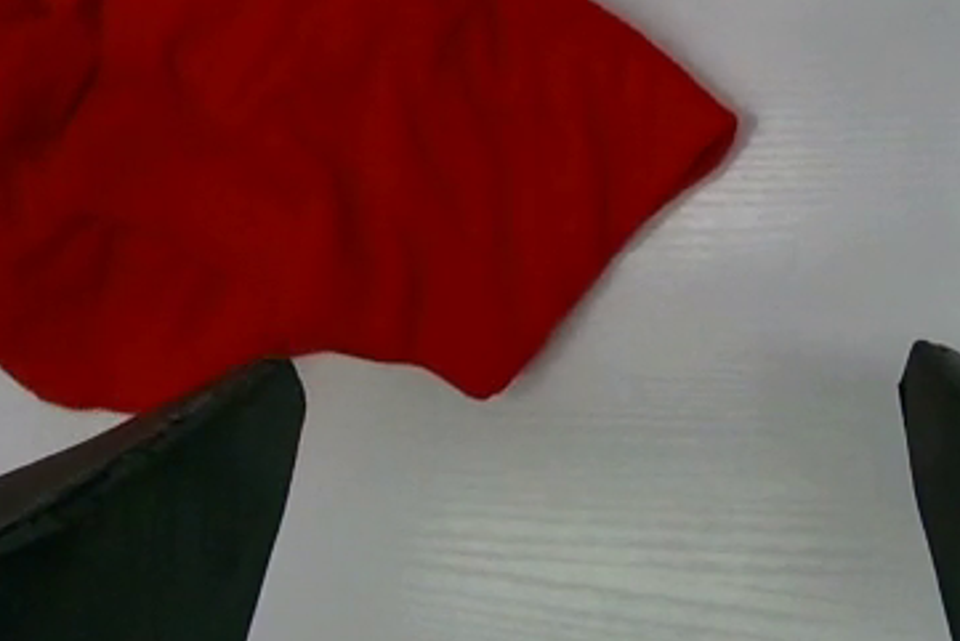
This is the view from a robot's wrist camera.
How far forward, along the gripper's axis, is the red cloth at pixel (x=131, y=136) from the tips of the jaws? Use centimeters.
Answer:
17.3cm
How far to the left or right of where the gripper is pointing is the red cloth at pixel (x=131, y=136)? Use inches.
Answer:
left 6.5in
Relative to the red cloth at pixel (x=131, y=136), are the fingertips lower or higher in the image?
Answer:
lower
